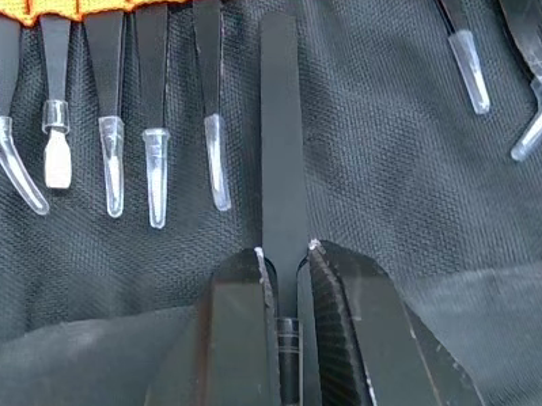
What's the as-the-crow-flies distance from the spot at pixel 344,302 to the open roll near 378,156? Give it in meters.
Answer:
0.064
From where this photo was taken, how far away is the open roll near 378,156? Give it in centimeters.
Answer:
13.1
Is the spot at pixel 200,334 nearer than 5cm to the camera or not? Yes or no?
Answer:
no
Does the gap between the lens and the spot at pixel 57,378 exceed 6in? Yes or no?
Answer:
no
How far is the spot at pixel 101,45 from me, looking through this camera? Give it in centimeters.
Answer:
13.4
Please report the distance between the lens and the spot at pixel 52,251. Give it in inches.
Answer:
4.7
